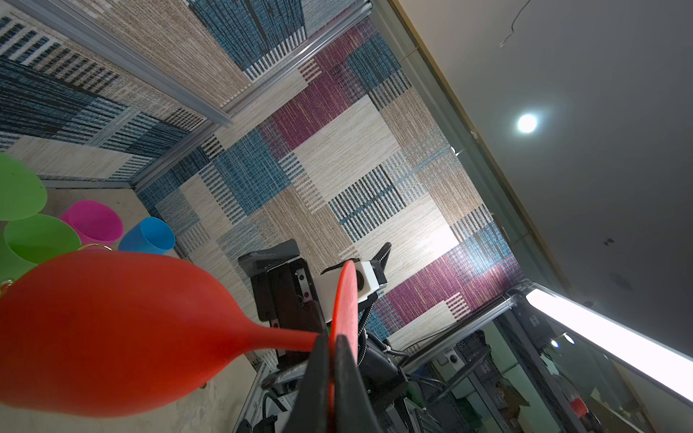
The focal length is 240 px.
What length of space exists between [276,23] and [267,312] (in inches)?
25.41

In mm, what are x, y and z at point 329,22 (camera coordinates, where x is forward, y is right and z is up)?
(751, -10, 541)

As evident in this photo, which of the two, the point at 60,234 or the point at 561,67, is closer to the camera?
the point at 60,234

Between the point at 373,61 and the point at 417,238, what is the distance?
56.5 cm

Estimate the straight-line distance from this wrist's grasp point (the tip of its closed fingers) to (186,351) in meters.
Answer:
0.070

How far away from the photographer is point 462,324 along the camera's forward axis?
2.759 feet

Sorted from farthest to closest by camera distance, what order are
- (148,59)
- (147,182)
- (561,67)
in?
(561,67), (147,182), (148,59)

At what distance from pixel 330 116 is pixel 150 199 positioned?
68.5cm

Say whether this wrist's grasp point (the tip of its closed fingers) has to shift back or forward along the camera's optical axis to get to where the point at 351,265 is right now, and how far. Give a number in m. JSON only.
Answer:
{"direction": "forward", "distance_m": 0.035}

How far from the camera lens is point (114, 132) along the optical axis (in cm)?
60.9

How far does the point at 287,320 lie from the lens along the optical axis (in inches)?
10.90

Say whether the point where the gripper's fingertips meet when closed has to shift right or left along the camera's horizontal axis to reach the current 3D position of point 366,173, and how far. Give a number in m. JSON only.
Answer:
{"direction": "right", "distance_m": 0.114}

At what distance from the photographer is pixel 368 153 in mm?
807

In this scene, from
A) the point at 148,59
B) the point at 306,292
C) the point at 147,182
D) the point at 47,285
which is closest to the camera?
the point at 47,285

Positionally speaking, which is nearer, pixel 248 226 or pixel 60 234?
pixel 60 234

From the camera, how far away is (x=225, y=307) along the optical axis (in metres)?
0.129

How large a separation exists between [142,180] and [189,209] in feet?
0.569

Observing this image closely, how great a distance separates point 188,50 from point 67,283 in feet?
1.923

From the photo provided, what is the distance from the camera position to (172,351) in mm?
109

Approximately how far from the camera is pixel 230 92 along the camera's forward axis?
2.458ft

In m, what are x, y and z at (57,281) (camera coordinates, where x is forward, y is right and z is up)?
(0.107, -0.121, -0.030)

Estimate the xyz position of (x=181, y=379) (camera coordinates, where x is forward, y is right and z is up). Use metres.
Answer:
(0.112, -0.070, -0.074)

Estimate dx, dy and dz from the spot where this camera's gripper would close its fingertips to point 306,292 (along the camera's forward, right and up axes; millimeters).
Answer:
(198, -31, -43)

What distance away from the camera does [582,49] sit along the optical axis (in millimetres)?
1393

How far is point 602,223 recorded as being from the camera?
1.865 m

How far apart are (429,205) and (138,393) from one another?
0.818 meters

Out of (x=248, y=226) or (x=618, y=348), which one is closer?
(x=618, y=348)
